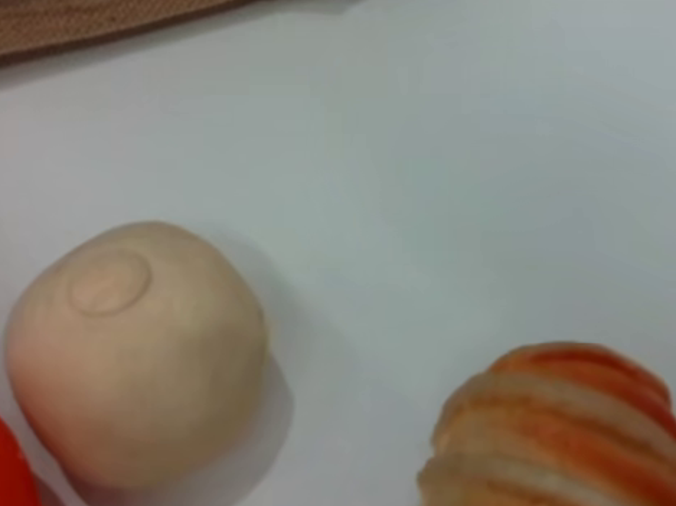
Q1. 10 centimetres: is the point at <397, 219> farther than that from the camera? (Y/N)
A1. Y.

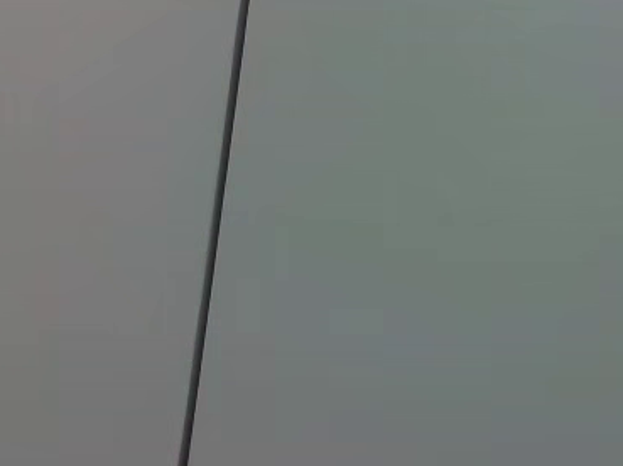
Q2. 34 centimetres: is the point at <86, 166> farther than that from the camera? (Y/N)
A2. Y.

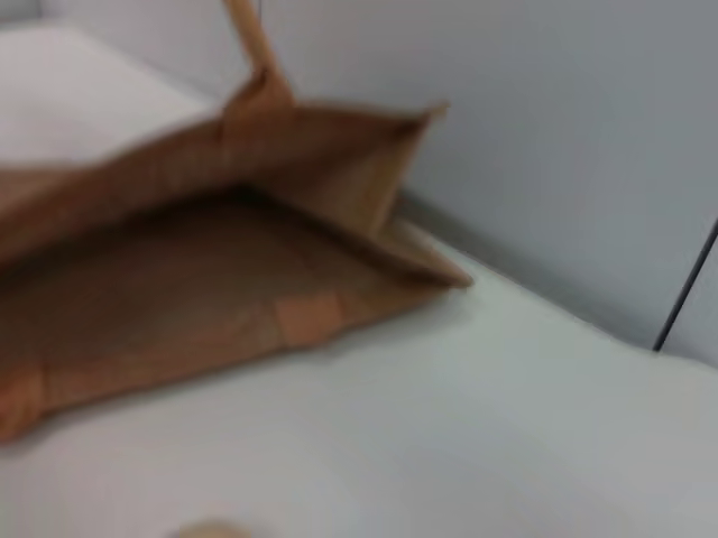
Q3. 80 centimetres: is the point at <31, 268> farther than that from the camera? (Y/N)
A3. N.

